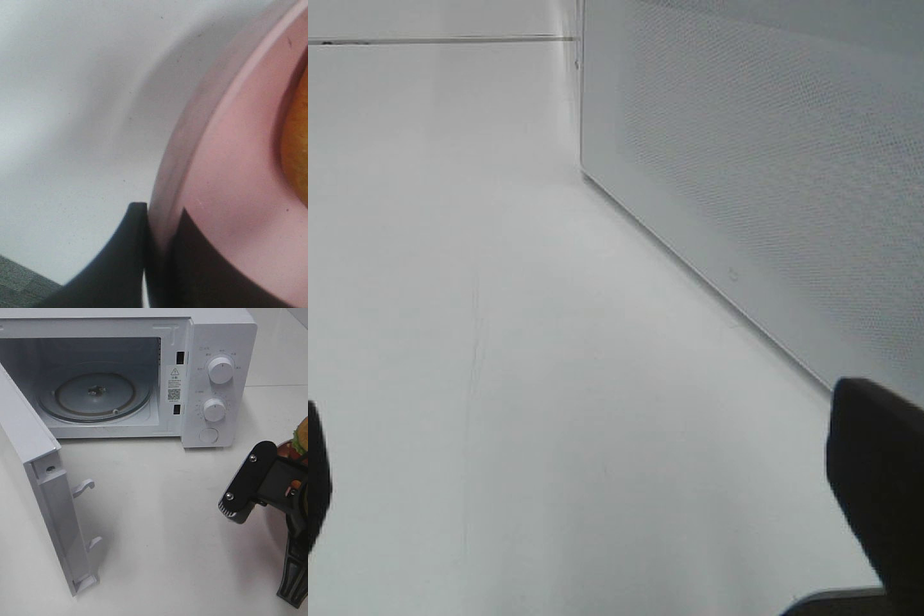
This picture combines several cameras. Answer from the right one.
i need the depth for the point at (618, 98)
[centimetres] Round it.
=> Around 46 centimetres.
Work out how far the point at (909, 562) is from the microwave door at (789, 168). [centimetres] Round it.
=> Close to 29 centimetres.
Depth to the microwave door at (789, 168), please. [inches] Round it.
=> Approximately 14 inches.
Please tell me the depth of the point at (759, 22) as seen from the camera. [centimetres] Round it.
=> Maybe 33 centimetres.
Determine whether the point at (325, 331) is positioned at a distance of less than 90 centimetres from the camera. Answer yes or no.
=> Yes
